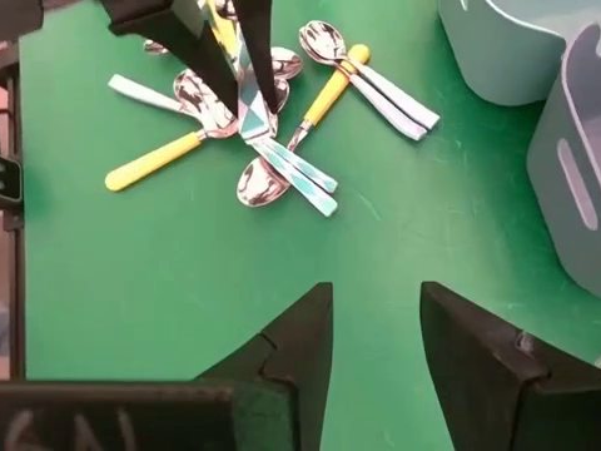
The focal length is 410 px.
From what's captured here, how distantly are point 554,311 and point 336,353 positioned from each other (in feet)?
0.562

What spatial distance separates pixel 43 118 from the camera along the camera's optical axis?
436 mm

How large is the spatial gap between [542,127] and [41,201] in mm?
440

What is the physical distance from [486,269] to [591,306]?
0.081m

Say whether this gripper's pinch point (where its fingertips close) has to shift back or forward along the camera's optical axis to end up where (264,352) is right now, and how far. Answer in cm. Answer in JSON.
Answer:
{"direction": "back", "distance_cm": 4.0}

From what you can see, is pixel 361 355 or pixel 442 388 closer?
pixel 442 388

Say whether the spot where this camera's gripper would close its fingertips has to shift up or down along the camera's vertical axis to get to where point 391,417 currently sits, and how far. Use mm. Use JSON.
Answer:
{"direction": "down", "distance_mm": 125}

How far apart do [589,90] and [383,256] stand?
0.200 metres

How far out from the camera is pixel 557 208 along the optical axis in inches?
10.53

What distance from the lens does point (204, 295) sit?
351 millimetres

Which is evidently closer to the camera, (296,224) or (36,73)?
(296,224)

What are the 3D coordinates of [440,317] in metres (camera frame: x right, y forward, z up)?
(0.031, 0.086, -0.020)

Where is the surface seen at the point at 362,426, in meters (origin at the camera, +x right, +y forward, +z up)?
(0.047, 0.299, -0.151)

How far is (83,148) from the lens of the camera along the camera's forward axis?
0.416m

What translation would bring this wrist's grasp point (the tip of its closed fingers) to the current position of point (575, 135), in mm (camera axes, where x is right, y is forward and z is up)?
(135, 107, 71)

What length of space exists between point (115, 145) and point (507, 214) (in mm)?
366

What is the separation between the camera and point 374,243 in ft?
1.095

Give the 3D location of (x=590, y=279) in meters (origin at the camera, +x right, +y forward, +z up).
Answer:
(0.198, 0.258, -0.037)

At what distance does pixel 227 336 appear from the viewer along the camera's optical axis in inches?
13.29

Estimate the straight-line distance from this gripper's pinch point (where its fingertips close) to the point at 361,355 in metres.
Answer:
0.222

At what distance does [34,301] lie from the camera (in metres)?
0.381

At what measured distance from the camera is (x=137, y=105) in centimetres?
41.8

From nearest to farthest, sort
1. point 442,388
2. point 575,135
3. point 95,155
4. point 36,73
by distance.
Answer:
point 442,388 → point 575,135 → point 95,155 → point 36,73

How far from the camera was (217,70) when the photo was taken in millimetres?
208

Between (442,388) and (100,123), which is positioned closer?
(442,388)

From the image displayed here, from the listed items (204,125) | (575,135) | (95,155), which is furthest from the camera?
(95,155)

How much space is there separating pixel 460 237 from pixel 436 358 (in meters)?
0.253
